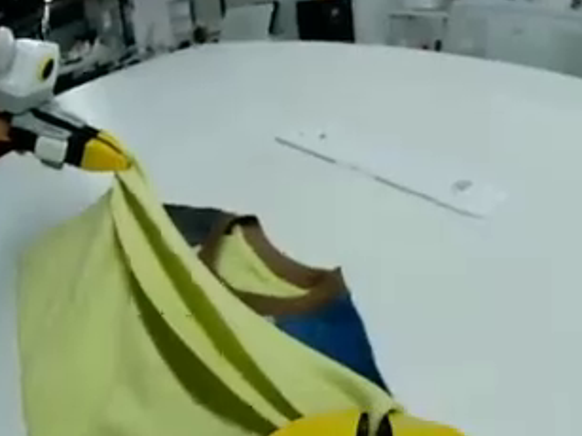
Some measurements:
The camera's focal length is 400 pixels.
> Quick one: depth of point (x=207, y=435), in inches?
6.0in or so.
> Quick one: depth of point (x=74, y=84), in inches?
187.1in or so.
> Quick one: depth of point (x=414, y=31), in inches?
100.0in or so.
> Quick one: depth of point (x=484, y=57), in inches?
32.8in or so.
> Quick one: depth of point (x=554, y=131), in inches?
16.1in or so.
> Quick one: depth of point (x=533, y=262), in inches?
9.2in or so.
